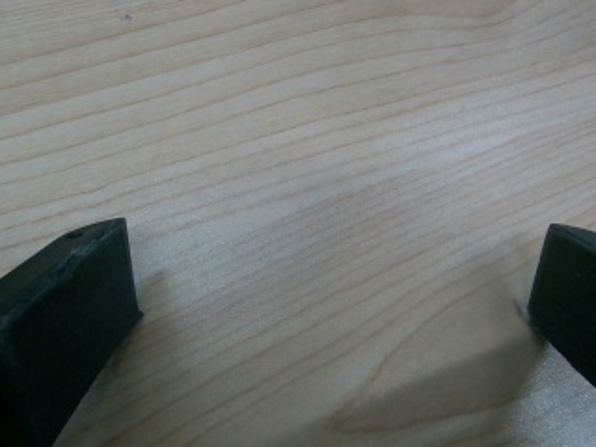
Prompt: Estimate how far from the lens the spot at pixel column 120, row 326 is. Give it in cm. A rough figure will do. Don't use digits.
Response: Eight centimetres.

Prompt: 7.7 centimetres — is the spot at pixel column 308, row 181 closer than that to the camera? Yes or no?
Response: No.

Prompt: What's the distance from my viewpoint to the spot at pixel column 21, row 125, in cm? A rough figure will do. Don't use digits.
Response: Twelve centimetres.

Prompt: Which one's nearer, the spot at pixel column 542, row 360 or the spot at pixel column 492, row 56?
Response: The spot at pixel column 542, row 360.

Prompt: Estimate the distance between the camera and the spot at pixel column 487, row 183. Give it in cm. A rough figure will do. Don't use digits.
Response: Eleven centimetres.

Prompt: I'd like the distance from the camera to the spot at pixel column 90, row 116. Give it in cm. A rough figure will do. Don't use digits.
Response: Twelve centimetres.

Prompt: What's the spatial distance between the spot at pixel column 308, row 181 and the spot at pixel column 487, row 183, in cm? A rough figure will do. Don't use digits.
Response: Five centimetres.

